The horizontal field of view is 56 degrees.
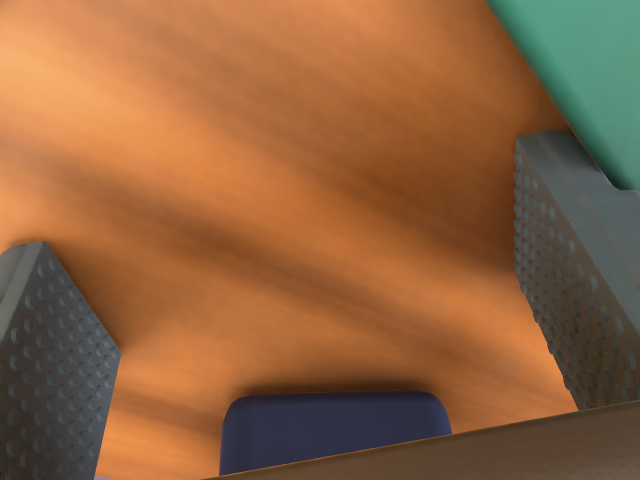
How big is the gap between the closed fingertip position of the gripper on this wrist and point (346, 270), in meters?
0.01

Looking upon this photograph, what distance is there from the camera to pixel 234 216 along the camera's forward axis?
0.403 ft

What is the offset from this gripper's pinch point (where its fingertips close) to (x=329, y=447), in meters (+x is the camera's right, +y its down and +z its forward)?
(0.008, 0.046, 0.014)

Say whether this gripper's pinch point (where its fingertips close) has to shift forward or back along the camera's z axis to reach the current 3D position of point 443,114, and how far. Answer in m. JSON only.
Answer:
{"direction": "back", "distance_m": 0.020}

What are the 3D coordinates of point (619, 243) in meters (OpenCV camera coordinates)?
(0.044, 0.001, 0.088)

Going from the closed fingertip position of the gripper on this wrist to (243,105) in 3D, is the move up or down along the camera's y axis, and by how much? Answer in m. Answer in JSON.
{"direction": "up", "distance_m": 0.028}

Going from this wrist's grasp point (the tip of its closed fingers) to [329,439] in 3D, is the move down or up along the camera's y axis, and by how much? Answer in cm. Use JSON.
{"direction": "down", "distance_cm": 4.5}

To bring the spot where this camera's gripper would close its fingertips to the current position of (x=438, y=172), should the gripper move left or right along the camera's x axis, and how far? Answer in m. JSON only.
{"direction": "right", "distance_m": 0.029}

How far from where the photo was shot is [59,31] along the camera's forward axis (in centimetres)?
9.6

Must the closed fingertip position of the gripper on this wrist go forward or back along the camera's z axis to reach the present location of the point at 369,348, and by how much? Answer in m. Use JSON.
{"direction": "forward", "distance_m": 0.022}

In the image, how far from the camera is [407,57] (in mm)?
103

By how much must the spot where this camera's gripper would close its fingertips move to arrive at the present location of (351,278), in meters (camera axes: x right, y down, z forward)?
(0.013, 0.005, 0.006)

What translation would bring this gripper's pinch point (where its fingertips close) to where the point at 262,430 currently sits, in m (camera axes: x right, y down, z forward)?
(-0.009, 0.043, 0.016)

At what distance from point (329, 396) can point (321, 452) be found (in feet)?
0.06

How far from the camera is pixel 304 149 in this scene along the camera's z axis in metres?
0.11

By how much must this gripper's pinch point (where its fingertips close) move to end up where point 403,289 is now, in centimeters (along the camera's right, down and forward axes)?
(2.5, 0.8, 0.9)

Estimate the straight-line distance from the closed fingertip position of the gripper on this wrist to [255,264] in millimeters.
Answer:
9

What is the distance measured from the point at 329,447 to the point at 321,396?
1.5 centimetres

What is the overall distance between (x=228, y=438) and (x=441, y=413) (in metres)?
0.06

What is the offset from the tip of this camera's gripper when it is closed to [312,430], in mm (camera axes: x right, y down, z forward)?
(4, 43, 17)
